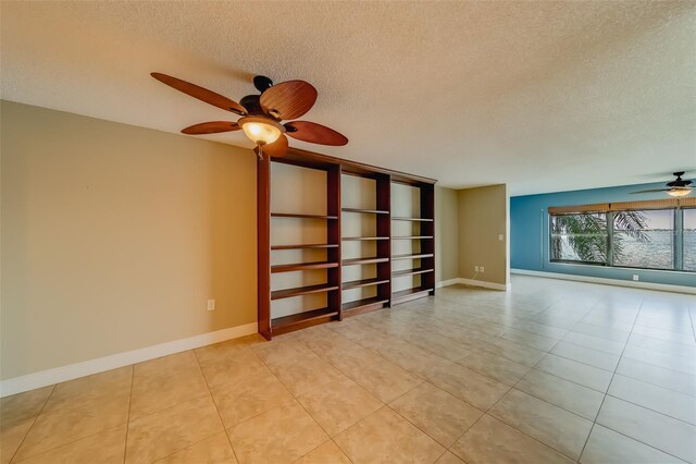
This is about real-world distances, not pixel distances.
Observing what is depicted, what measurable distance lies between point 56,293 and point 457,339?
4041 millimetres

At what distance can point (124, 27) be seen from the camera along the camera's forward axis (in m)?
1.30

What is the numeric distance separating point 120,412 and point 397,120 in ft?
10.7

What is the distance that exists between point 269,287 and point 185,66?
2159 millimetres

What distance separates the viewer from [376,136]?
2785 millimetres

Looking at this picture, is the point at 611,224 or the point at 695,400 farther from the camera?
the point at 611,224

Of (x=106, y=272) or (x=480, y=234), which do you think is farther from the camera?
(x=480, y=234)

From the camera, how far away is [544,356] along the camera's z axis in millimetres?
2543

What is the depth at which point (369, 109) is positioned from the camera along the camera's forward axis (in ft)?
7.09

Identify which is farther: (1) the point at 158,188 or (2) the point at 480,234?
(2) the point at 480,234

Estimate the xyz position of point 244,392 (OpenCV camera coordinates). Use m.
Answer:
(-0.85, 1.31, 2.02)

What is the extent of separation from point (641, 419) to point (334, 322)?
9.49ft

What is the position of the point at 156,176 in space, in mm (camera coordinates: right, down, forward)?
(-2025, -579, 2609)

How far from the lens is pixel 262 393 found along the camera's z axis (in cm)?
200

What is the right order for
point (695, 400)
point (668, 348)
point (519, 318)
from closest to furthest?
point (695, 400) < point (668, 348) < point (519, 318)

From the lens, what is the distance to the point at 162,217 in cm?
264

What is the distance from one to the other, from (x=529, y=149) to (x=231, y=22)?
3499 mm

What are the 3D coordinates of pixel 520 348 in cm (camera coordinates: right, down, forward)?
(191, 128, 274)

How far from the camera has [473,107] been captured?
211cm

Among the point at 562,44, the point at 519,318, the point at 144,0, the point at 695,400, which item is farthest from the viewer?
the point at 519,318

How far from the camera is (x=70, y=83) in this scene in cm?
180

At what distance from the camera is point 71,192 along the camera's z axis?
2.23 meters

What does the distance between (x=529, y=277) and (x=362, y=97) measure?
737 cm
